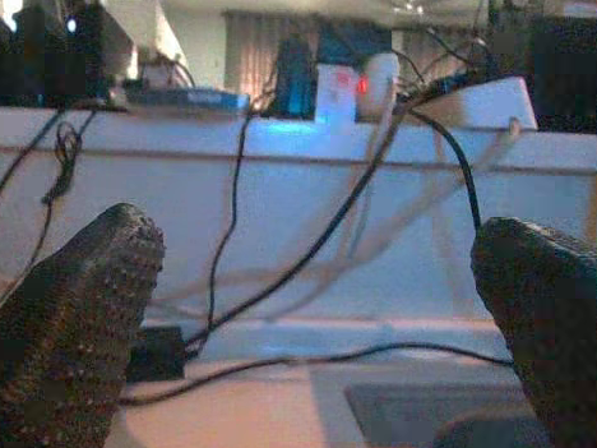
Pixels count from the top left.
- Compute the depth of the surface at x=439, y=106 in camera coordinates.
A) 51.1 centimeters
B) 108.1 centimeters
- A) 51.1 centimeters
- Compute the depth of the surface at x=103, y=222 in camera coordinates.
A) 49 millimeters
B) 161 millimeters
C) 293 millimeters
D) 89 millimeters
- D) 89 millimeters
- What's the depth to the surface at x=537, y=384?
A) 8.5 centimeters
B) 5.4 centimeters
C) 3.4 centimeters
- A) 8.5 centimeters
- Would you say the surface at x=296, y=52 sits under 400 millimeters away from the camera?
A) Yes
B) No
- B) No
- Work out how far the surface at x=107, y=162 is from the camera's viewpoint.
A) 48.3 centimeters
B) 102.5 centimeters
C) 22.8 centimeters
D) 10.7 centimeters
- A) 48.3 centimeters
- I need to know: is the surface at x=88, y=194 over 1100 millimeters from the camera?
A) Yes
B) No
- B) No
